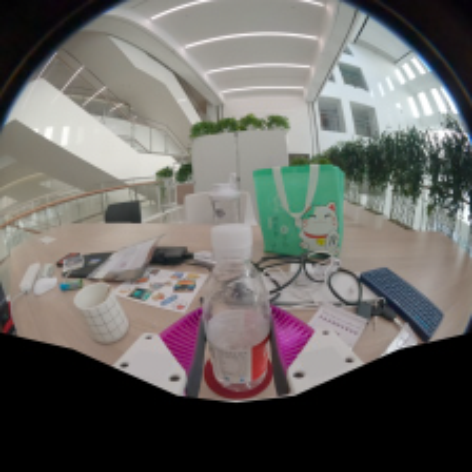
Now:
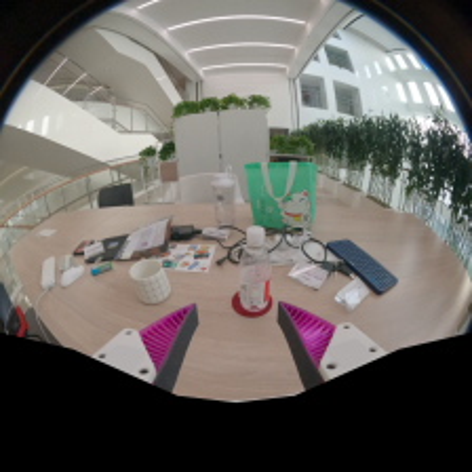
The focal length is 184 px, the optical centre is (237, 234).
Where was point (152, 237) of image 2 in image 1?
[134, 257]
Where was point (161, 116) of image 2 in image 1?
[182, 140]
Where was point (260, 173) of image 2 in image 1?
[272, 181]
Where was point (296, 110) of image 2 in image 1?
[315, 134]
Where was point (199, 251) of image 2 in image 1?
[183, 281]
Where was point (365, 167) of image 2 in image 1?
[386, 189]
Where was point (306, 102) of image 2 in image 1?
[325, 126]
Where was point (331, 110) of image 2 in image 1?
[350, 133]
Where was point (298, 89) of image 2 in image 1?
[316, 113]
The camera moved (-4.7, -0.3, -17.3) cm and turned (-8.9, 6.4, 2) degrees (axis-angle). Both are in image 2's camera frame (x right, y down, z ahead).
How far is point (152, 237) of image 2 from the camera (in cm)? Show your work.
In image 1: (134, 257)
Lens distortion: too large to triangulate
Depth ≈ 62.3 cm
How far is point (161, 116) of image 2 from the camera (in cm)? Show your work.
In image 1: (182, 140)
Lens distortion: too large to triangulate
Depth ≈ 478.1 cm
